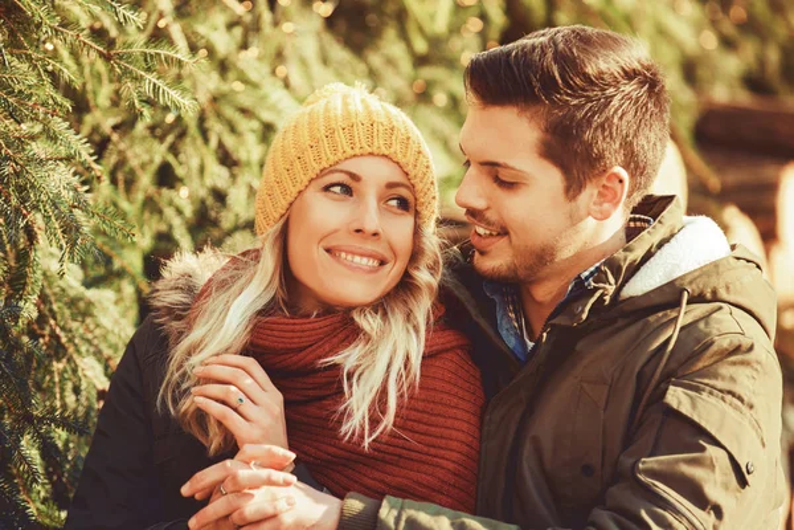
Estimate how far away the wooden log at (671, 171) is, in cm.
438.7
